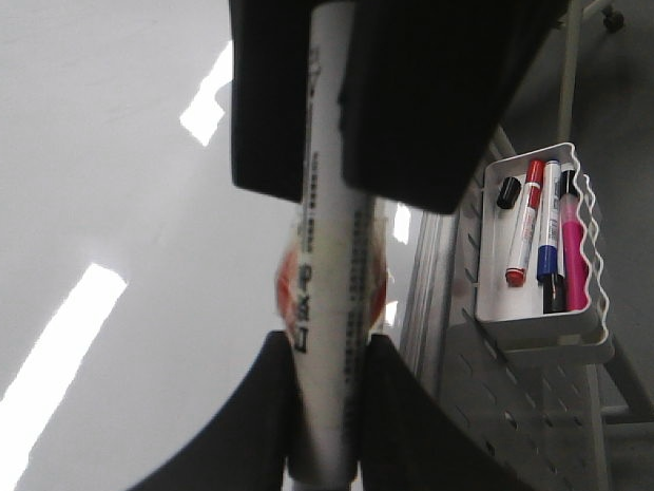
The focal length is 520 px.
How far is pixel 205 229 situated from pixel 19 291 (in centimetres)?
8.7

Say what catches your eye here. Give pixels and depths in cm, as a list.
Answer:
- marker tray (542, 329): 42.0 cm

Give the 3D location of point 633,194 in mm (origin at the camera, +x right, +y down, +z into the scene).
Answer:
(786, -131, 1339)

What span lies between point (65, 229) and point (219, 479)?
0.754 feet

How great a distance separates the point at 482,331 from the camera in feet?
1.481

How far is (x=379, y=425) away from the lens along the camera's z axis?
87 millimetres

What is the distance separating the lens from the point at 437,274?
280mm

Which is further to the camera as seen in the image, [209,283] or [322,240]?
[209,283]

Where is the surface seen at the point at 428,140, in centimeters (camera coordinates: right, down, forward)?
(1.7, -1.8, 8.8)

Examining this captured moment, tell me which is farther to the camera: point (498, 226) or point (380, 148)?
point (498, 226)

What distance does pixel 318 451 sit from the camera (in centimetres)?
11.0

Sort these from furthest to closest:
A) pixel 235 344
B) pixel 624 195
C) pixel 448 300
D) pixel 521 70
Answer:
1. pixel 624 195
2. pixel 448 300
3. pixel 235 344
4. pixel 521 70

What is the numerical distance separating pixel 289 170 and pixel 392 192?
3.2 cm

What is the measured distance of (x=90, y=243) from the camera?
0.845 ft

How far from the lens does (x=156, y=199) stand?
281 mm

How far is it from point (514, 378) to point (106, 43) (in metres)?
0.432

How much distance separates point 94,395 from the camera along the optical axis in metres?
0.215

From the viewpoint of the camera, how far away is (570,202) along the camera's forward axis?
48.3 centimetres
